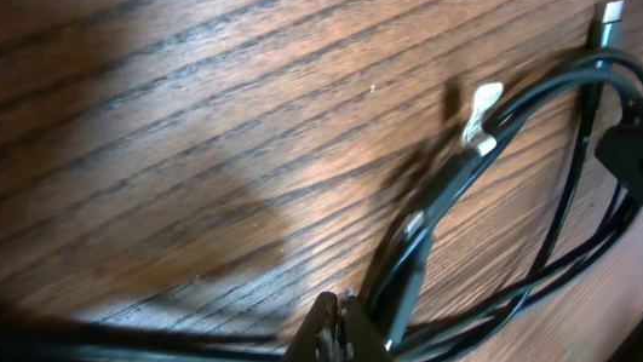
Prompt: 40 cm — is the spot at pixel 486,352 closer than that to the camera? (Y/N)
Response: Y

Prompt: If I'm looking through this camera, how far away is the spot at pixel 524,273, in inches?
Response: It's about 7.7 in away.

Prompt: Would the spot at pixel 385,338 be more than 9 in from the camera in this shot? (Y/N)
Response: N

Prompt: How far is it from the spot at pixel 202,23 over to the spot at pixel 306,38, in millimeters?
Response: Approximately 22 mm.

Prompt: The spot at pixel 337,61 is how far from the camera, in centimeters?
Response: It's roughly 9.1 cm from the lens.

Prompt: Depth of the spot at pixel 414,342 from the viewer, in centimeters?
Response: Estimated at 15.3 cm.

